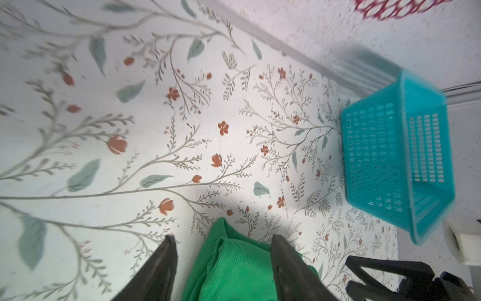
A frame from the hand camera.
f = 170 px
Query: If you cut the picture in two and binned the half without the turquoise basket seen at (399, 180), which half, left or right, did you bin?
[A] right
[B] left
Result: [B]
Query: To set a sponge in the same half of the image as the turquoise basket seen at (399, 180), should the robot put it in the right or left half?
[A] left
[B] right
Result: [B]
